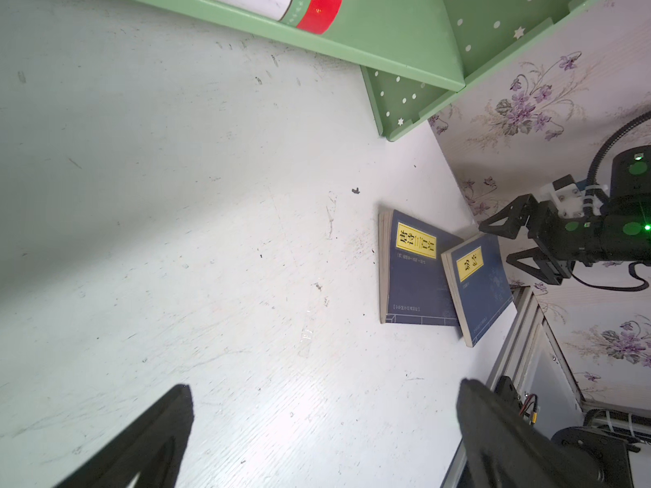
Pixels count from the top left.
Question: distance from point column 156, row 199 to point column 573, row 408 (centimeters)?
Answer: 81.3 centimeters.

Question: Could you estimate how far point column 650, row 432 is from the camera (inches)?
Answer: 20.3 inches.

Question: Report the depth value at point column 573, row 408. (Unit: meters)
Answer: 0.564 meters.

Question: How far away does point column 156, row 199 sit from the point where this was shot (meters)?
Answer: 0.222 meters.

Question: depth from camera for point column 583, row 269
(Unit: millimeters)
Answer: 502 millimeters.

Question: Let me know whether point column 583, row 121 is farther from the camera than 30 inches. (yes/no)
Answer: No.

